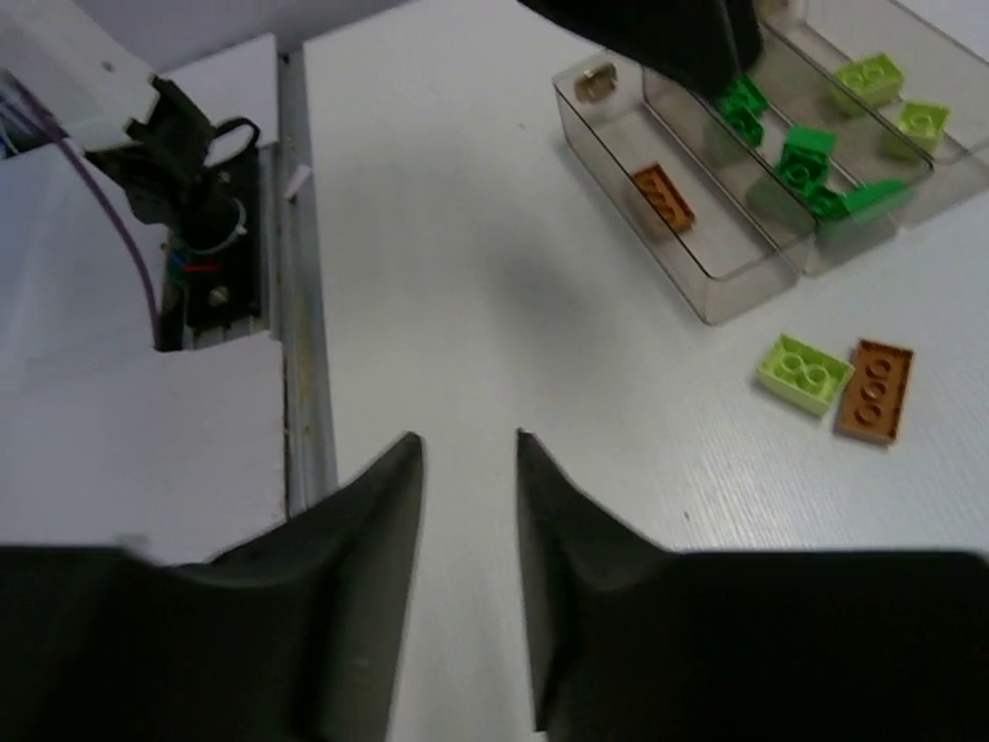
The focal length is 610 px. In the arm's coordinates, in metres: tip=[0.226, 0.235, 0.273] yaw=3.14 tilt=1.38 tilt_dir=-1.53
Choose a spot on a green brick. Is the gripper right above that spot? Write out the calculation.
Green brick: at (801, 374)
Where the gripper would land: (578, 601)
Gap right in the image ≈ 0.152 m
Gap up in the image ≈ 0.127 m
Image right, in the arm's axes = (cos(yaw), sin(yaw)) = (cos(3.14), sin(3.14)) = (-1.000, 0.002)
Image up, in the arm's axes = (-sin(yaw), cos(yaw)) = (-0.002, -1.000)
Move = gap right × image right + gap up × image up = 0.152 × (-1.000, 0.002) + 0.127 × (-0.002, -1.000) = (-0.152, -0.127) m
New position = tip + move = (0.226, 0.235) + (-0.152, -0.127) = (0.074, 0.108) m
Length of the move = √((-0.152)² + (-0.127)²) = 0.198 m
Lined up (within 0.02 m)? 0.198 ≥ 0.02, so no
